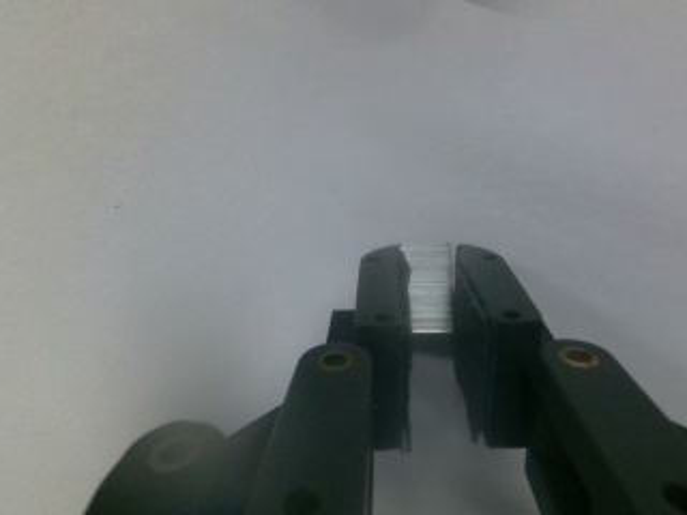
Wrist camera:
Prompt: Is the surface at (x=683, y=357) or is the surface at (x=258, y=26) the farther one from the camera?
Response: The surface at (x=258, y=26).

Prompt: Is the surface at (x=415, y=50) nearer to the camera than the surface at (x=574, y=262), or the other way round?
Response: The surface at (x=574, y=262).

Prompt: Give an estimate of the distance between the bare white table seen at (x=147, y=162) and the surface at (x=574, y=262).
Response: 0.127 meters.

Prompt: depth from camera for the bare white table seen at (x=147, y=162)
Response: 0.147 meters.

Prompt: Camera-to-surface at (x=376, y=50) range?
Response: 0.163 meters.

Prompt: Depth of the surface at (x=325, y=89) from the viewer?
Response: 0.155 meters.

